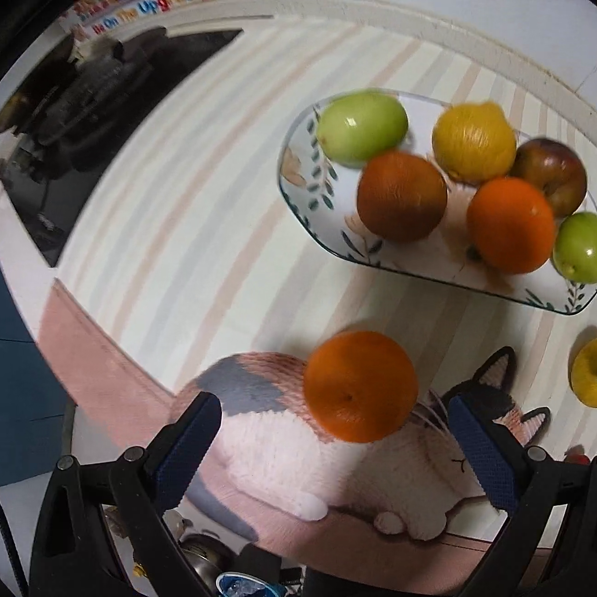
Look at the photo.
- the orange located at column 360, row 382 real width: 5.8 centimetres
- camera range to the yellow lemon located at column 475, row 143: 13.5 centimetres
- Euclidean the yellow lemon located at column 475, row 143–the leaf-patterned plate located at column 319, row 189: 10.9 centimetres
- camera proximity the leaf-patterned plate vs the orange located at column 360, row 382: the orange
